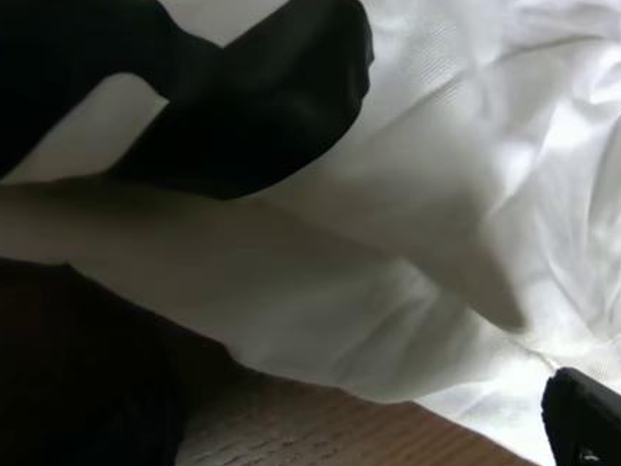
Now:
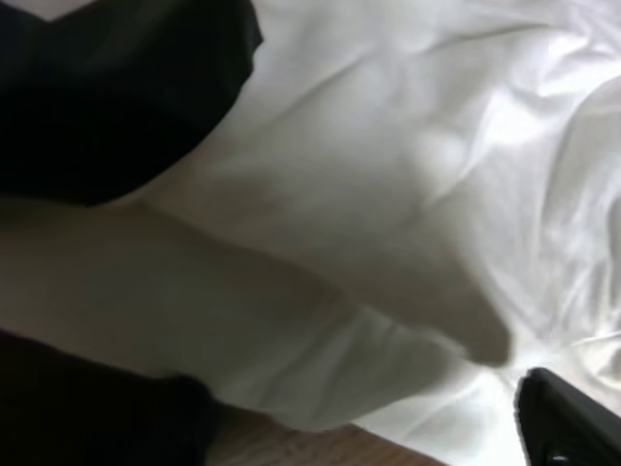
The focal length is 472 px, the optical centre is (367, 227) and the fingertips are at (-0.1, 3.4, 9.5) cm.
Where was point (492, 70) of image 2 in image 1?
[557, 82]
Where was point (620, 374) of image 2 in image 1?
out of view
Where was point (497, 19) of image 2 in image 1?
[553, 30]
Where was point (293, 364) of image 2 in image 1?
[362, 345]
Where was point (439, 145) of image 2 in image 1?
[515, 153]
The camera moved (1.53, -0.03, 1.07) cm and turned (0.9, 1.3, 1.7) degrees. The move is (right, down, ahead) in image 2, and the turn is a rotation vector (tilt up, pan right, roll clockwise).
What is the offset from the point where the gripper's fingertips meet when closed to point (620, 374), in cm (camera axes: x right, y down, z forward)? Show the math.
In image 1: out of view, so can't triangulate
Depth by eye: about 16.2 cm
Right of the camera = (x - centre x) * depth / focal length = (620 - 367) * 16.2 / 472 = 8.7 cm
Down from the camera = (y - centre y) * depth / focal length = (374 - 227) * 16.2 / 472 = 5.0 cm
Offset = (right, down, depth) - fingertips = (8.7, 5.0, 16.2) - (-0.1, 3.4, 9.5) = (8.8, 1.6, 6.7) cm
Between the fingers? no
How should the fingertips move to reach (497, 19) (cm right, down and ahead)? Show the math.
In image 1: (553, 30)
Lens distortion: small
Without the rotation = (553, 30) rotated by (-0.9, -1.3, -1.7) degrees = (534, 35)
Shift in x = 534 - 497 = 37 px
Pixels from centre = 534 - 367 = 167 px
Depth = (focal length * move right - pixels from centre * move ahead) / shift = (472 * 1.53 - 167 * 1.07) / 37 = (722.16 - 178.69) / 37 = 543.47 / 37 = 14.7 cm
Right of the camera = (x - centre x) * depth / focal length = (497 - 367) * 14.7 / 472 = 4.0 cm
Down from the camera = (y - centre y) * depth / focal length = (19 - 227) * 14.7 / 472 = -6.5 cm
Offset = (right, down, depth) - fingertips = (4.0, -6.5, 14.7) - (-0.1, 3.4, 9.5) = (4.1, -9.9, 5.2) cm
Between the fingers? no
